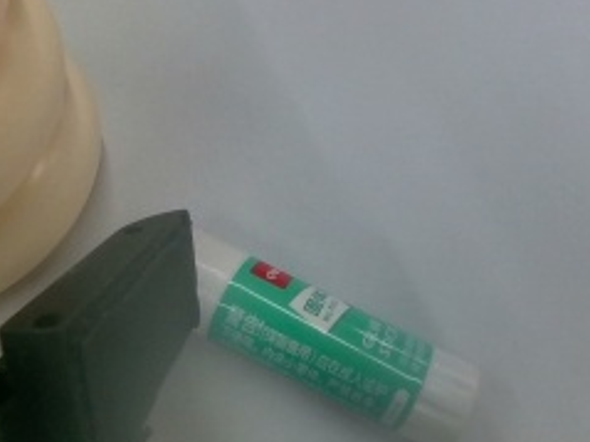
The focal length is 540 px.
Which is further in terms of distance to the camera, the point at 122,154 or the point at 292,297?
the point at 122,154

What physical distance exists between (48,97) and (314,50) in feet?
0.335

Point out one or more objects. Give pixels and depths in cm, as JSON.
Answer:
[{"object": "glue stick", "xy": [336, 332], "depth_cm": 14.0}]

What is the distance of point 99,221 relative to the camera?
0.175m

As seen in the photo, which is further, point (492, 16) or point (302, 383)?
point (492, 16)

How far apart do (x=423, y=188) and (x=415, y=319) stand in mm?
46

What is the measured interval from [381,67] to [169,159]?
0.280ft

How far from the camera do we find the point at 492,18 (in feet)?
0.700

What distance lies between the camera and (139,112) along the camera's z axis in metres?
0.191

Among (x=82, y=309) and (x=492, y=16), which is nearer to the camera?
(x=82, y=309)

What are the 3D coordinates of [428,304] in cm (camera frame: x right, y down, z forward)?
(4.3, 2.7, 16.7)

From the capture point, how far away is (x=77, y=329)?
6.8cm

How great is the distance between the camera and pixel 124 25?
0.204 m

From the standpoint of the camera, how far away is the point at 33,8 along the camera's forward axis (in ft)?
0.436

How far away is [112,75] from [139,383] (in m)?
0.142

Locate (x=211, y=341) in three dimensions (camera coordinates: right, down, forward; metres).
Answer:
(-0.024, 0.035, 0.162)

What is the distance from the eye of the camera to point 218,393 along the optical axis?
0.515 feet

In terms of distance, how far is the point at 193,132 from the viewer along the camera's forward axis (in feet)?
0.618
